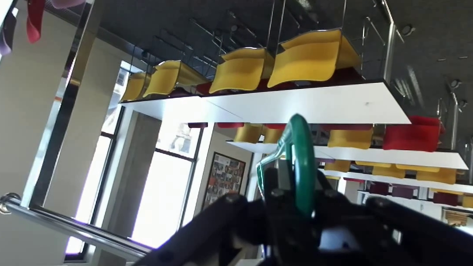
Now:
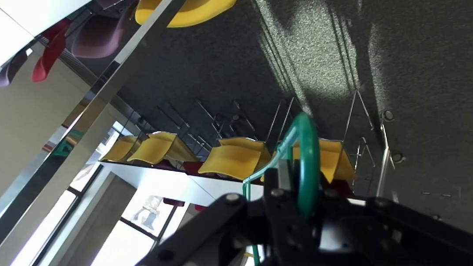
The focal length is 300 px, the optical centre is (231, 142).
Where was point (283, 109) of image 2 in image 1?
[278, 7]
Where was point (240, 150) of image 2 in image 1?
[244, 62]
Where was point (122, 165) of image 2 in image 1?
[141, 102]
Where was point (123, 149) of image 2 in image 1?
[137, 86]
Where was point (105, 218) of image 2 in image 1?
[142, 153]
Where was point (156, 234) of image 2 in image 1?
[192, 156]
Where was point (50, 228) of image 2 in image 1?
[99, 171]
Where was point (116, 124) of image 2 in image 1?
[123, 63]
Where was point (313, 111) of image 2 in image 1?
[310, 2]
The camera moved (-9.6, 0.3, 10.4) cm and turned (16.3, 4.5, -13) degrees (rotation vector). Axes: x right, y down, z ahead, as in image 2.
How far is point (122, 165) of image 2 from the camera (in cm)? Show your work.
In image 1: (141, 102)
Lens distortion: small
Corrected for the turn = (141, 102) rotated by (-16.3, -4.5, 13) degrees = (117, 165)
Parallax in x = 117 - 122 = -5 px, too small to triangulate
Depth by eye ≈ 323.4 cm
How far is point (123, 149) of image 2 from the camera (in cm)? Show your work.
In image 1: (137, 86)
Lens distortion: small
Corrected for the turn = (137, 86) rotated by (-16.3, -4.5, 13) degrees = (118, 149)
Parallax in x = 118 - 123 = -5 px, too small to triangulate
Depth by eye ≈ 325.3 cm
